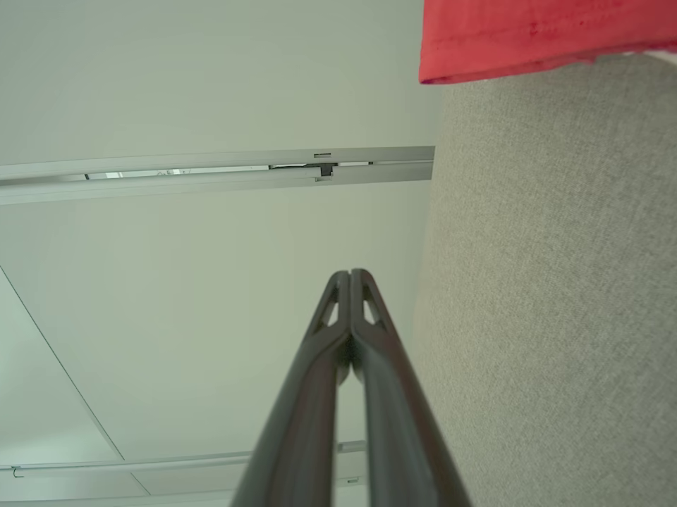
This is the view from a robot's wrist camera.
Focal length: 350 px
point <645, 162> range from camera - 13.3cm.
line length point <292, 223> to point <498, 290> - 48.5cm.
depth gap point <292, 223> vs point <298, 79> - 13.2cm.
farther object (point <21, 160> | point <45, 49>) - Point <21, 160>.
